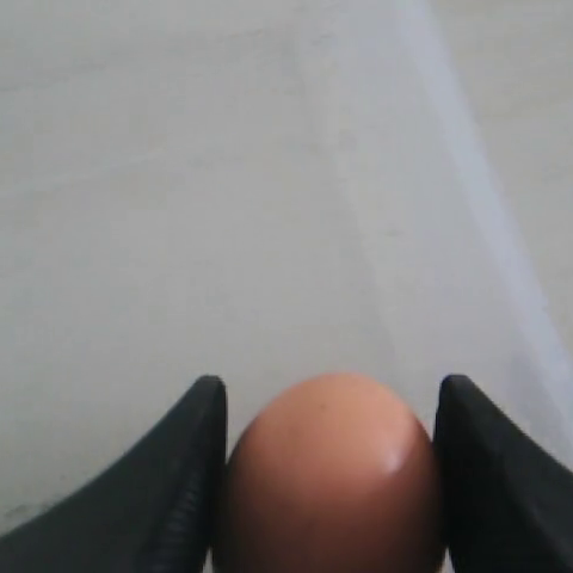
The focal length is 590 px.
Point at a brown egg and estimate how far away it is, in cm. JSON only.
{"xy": [334, 480], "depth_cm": 9.2}
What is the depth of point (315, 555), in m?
0.089
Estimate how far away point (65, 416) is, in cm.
16.0
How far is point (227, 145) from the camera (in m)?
0.192
